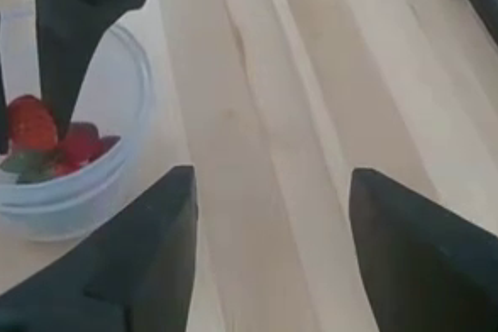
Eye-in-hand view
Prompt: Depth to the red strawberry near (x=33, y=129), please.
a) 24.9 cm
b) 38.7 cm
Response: a)

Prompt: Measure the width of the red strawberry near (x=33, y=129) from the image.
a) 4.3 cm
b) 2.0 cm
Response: b)

